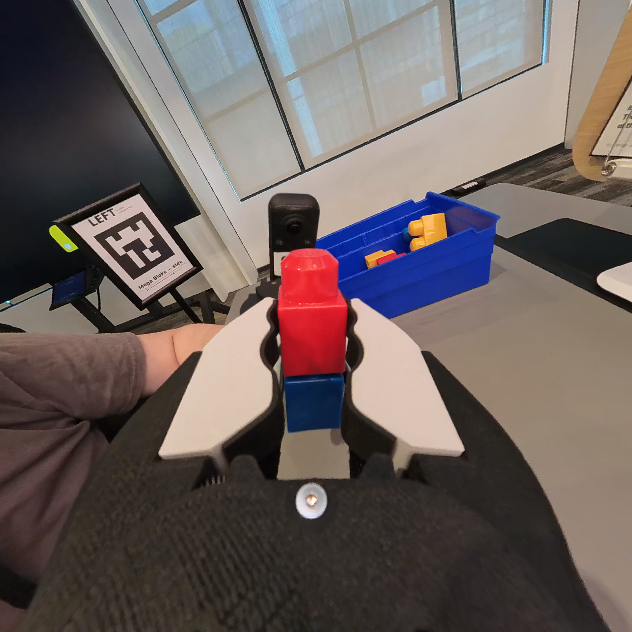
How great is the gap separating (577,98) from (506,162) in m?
0.64

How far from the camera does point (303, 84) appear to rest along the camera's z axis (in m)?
2.29

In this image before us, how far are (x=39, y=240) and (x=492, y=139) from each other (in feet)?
11.67

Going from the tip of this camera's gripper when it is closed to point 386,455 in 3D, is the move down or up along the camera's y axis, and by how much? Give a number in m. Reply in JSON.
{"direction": "down", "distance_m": 0.039}

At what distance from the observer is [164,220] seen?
2.815ft

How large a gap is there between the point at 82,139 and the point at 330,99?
6.688 feet

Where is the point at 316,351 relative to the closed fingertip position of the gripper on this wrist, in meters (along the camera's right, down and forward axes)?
(0.002, 0.023, -0.020)

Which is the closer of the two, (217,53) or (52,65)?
(52,65)

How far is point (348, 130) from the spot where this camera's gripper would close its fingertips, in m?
2.93

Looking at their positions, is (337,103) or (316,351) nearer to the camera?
(316,351)

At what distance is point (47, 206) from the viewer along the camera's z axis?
1267 millimetres

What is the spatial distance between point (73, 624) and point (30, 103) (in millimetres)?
1764

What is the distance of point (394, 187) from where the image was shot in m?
2.70

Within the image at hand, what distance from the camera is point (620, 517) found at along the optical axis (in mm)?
175

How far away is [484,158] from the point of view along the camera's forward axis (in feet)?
8.58

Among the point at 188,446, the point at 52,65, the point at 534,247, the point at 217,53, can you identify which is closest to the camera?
the point at 188,446

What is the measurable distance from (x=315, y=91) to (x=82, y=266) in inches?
90.32

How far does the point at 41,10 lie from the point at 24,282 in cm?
120.8

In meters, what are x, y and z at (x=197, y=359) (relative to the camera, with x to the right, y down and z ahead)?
(-0.040, 0.015, 0.090)

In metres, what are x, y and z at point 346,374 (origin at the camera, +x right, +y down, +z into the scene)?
(0.016, 0.030, 0.137)

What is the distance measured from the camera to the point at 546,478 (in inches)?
8.04

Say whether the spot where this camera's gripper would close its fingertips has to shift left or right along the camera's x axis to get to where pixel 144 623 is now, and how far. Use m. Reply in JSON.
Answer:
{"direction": "left", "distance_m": 0.023}

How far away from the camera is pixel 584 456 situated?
206mm

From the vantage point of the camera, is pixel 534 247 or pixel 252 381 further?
pixel 534 247

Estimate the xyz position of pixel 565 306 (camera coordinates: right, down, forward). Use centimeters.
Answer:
(29.8, -1.2, 31.7)

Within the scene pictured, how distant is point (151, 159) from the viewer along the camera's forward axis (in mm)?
1197

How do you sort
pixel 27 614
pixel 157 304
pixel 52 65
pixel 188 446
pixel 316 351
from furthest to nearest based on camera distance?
pixel 157 304, pixel 52 65, pixel 316 351, pixel 188 446, pixel 27 614
